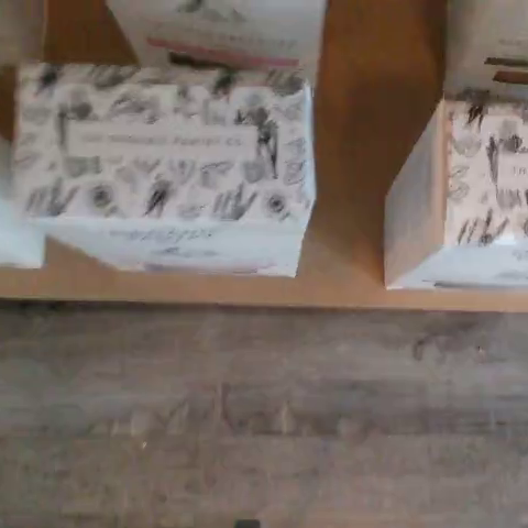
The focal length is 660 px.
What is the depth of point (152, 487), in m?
0.494
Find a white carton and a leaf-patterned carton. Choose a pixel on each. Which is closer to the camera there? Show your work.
White carton: pixel (241, 33), depth ~ 37.6 cm
Leaf-patterned carton: pixel (151, 167), depth ~ 27.0 cm
Depths: 27.0 < 37.6
Closer to the camera: leaf-patterned carton
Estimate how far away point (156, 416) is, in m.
0.502
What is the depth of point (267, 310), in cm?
51.8
